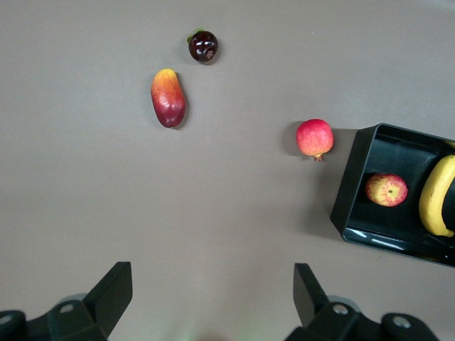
(1) After rotating the frame by 180°, which direction from the banana, right or left, would you look to find the pomegranate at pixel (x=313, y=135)?
A: left
B: right
Solution: B
(2) To shift a zoomed-in viewing window from the banana over to the pomegranate, would the window move left or right?
A: left
B: right
Solution: A
